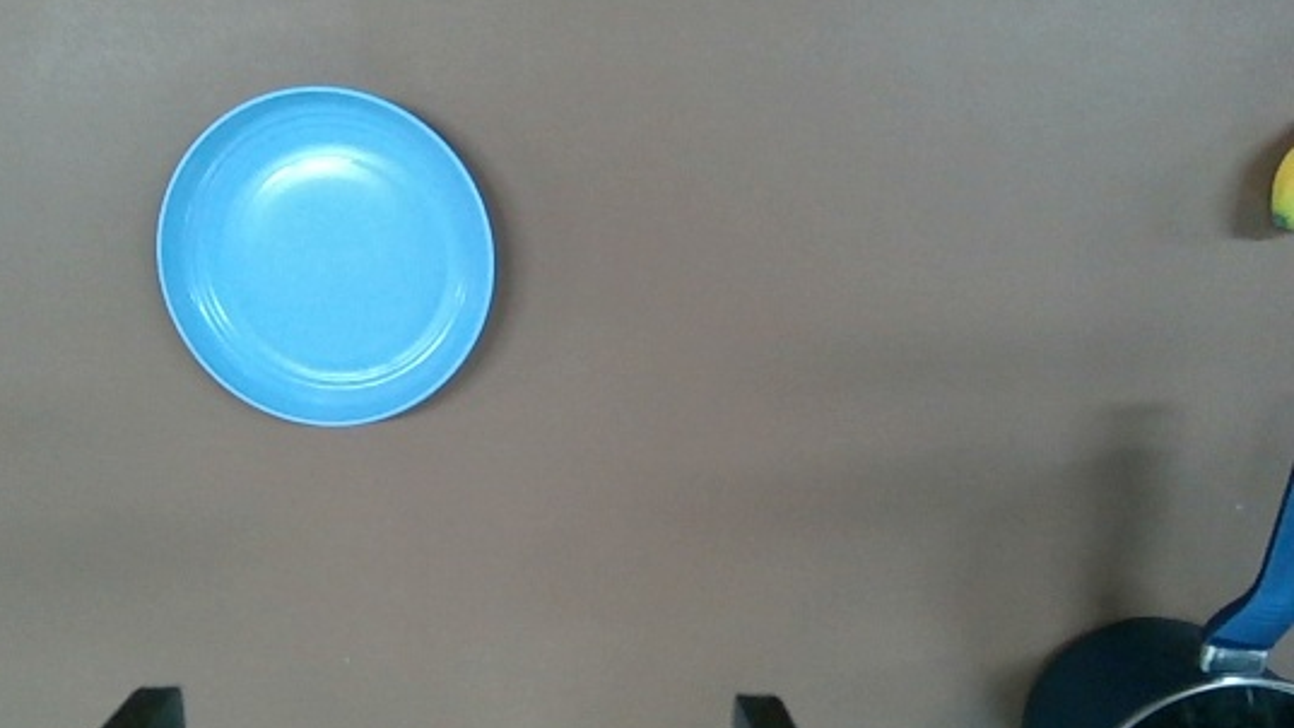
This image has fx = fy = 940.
From this view, does the blue plate at (x=326, y=251) appear wider than 400 mm?
(A) Yes (B) No
Answer: (B)
Does the blue plate at (x=326, y=251) have to move left or right to be centred horizontally in the picture?
(A) right (B) left
Answer: (A)
